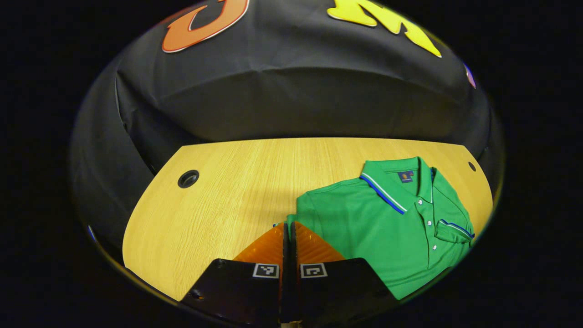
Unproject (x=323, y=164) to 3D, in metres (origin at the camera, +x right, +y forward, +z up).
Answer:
(0.057, 0.247, 0.006)

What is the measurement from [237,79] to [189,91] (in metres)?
0.122

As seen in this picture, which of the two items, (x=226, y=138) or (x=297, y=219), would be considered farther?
(x=226, y=138)

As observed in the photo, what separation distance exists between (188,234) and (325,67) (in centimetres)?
37.9

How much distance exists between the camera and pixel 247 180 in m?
0.230

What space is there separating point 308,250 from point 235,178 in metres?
0.183

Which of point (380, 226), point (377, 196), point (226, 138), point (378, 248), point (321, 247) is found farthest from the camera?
point (226, 138)

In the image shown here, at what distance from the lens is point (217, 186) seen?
0.220 m

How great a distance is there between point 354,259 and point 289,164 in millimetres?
204

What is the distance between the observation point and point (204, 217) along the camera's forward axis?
173 millimetres

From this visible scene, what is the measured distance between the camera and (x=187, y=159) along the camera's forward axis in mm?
281

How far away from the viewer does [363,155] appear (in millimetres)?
258

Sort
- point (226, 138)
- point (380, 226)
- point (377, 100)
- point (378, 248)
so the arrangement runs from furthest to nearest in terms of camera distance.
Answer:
1. point (226, 138)
2. point (377, 100)
3. point (380, 226)
4. point (378, 248)

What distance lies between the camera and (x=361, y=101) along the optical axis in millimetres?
252

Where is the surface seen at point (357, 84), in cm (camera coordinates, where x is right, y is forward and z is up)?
(13.3, 22.1, 18.5)

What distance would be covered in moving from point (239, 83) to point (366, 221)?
0.340 meters

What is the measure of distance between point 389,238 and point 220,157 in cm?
33.3

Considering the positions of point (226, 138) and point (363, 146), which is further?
point (226, 138)

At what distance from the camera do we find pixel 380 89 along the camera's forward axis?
218 mm

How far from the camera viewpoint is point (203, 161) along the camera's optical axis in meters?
0.269

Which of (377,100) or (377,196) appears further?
(377,100)

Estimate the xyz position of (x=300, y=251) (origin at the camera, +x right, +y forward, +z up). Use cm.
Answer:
(0.8, 9.1, -7.1)

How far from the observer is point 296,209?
0.615 ft
